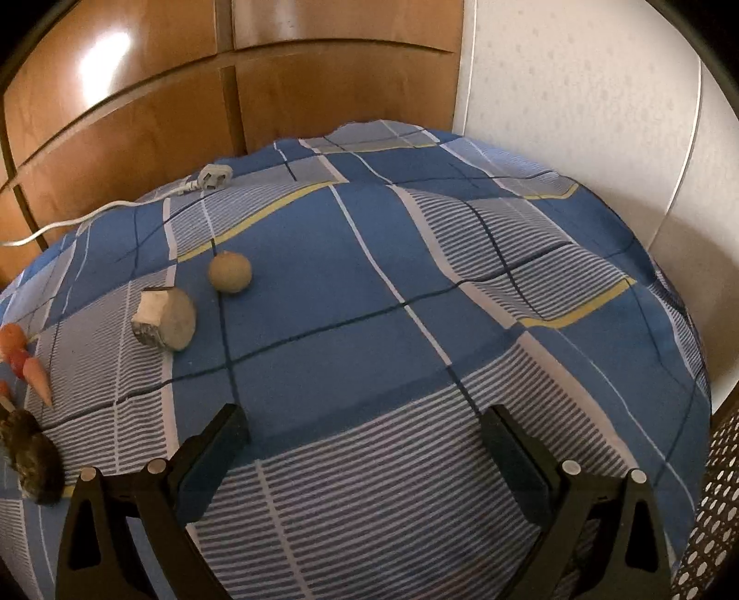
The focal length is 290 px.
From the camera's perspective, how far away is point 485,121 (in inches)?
14.77

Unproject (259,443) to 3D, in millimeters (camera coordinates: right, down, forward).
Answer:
(-42, 50, 103)

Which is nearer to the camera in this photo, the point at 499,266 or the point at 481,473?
the point at 481,473

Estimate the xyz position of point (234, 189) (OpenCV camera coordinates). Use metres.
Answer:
(-0.102, -0.105, 0.191)

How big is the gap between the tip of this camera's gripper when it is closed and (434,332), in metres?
0.048

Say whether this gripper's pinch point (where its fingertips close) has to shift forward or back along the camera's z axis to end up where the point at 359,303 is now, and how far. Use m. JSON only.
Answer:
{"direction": "forward", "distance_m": 0.023}

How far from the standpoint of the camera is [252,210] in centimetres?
18.6

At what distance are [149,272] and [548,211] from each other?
15.02 inches

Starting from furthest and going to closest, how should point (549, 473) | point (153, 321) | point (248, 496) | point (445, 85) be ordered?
point (445, 85) → point (153, 321) → point (248, 496) → point (549, 473)

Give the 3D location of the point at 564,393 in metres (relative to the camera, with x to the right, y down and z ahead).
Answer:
(0.087, 0.031, 0.097)

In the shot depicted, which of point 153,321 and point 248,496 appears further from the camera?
point 153,321

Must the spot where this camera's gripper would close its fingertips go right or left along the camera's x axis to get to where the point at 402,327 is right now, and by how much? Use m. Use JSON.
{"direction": "right", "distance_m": 0.018}

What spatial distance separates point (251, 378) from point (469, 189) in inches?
10.41

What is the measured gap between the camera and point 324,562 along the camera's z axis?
0.073 meters

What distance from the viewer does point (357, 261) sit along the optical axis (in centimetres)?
17.4

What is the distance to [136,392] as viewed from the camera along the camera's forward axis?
11.2 centimetres

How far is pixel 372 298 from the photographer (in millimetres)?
155

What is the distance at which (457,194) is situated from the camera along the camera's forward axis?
24.4cm

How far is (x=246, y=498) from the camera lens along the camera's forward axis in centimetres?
8.7

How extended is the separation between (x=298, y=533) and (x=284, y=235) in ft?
0.560

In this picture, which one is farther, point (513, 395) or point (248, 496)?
point (513, 395)

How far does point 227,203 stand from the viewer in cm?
18.8

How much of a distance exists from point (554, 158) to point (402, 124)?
9.50 inches

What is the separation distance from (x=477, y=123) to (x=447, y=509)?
0.558 meters

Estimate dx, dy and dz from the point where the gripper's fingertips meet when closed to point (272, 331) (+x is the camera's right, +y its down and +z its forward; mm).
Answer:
(-47, -32, 11)

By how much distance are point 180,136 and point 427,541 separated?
18.68 inches

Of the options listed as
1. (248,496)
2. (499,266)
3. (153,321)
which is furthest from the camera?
(499,266)
